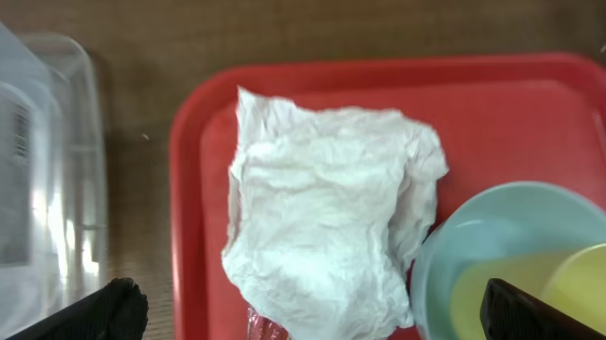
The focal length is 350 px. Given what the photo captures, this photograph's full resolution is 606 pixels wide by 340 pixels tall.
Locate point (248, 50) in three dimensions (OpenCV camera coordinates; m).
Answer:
(-0.037, -0.082, 0.243)

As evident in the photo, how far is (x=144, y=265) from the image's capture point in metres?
0.205

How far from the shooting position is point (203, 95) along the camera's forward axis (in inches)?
8.59

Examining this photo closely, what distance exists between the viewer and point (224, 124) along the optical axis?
225mm

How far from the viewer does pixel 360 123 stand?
7.86 inches

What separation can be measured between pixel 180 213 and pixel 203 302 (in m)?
0.052

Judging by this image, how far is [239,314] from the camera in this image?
0.655ft

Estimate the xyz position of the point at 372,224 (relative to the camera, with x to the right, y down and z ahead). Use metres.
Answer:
(0.036, 0.028, 0.179)

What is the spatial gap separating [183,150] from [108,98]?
0.064 m

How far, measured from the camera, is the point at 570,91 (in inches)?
9.66

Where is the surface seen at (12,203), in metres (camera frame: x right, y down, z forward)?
(-0.129, 0.015, 0.159)

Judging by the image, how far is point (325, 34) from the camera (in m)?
0.251

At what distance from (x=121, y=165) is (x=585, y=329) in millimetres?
227

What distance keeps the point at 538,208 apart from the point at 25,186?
26.0cm

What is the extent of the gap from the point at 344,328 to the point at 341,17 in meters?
0.206

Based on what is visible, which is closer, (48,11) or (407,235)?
(407,235)

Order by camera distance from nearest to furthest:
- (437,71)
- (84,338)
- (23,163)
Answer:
(84,338) → (23,163) → (437,71)

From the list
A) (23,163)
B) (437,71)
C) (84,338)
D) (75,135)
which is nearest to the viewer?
(84,338)

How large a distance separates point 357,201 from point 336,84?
0.088 metres

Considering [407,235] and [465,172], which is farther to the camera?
[465,172]

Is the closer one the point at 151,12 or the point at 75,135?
the point at 75,135

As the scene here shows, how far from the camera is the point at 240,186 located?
7.76 inches

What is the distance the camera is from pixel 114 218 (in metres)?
0.210
